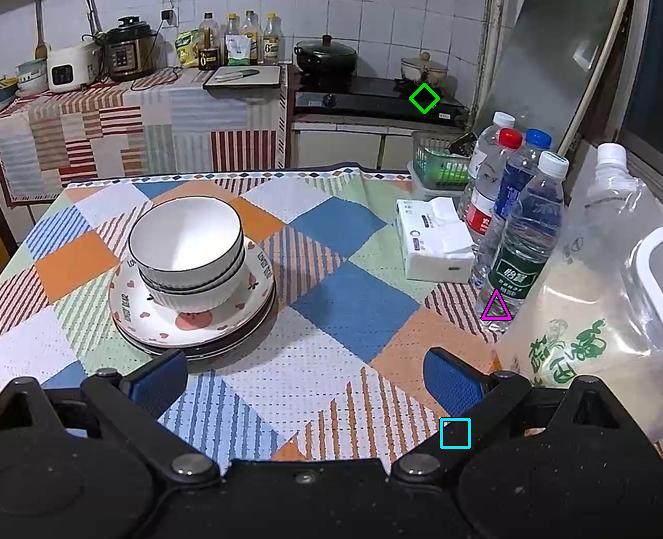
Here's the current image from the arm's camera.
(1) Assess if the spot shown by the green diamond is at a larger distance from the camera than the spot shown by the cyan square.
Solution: yes
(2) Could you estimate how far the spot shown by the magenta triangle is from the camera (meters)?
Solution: approx. 0.431 m
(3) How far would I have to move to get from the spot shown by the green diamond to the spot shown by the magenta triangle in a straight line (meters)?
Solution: approx. 1.237 m
